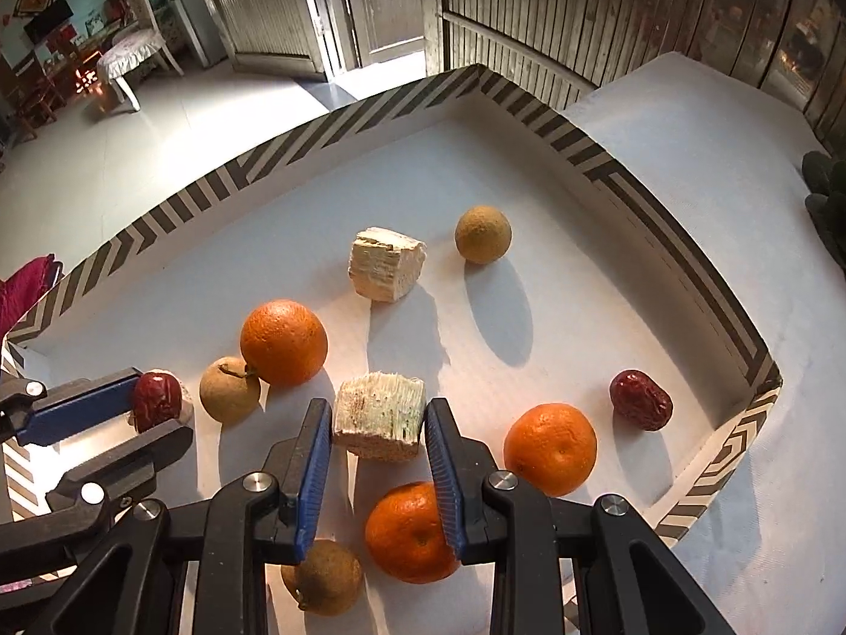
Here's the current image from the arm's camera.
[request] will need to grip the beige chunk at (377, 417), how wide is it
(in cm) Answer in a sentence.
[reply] Side to side, the width of the beige chunk at (377, 417) is about 3 centimeters.
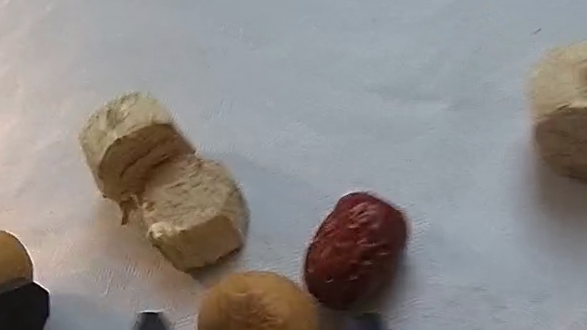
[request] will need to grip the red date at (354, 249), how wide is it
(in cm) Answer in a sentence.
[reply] Side to side, the width of the red date at (354, 249) is about 2 centimeters.
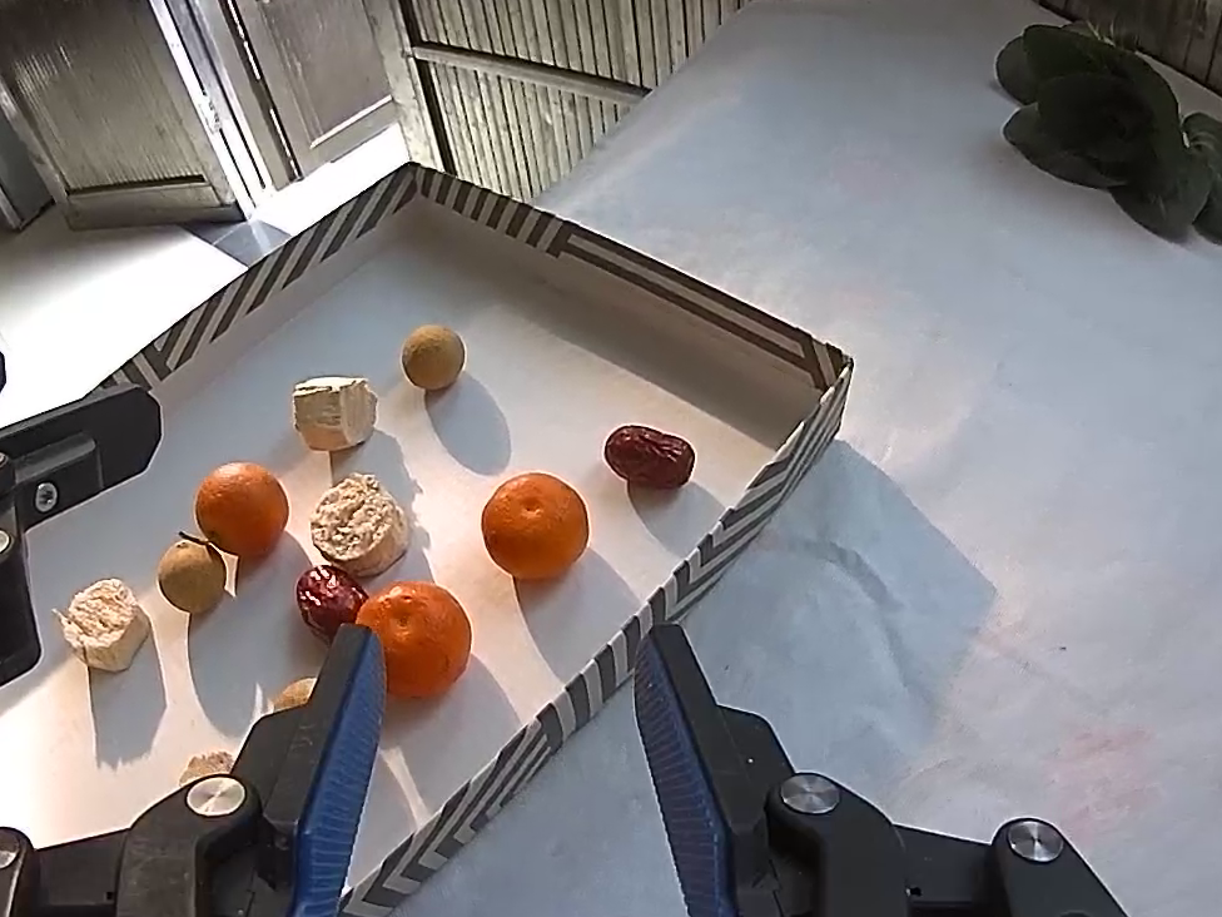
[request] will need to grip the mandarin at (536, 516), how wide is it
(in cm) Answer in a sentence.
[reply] Side to side, the width of the mandarin at (536, 516) is about 3 centimeters.
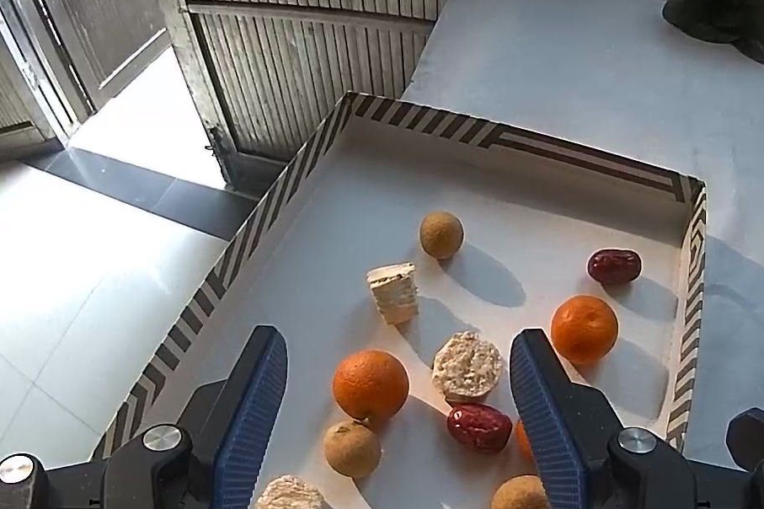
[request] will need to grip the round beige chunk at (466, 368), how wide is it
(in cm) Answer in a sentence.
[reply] Side to side, the width of the round beige chunk at (466, 368) is about 3 centimeters.
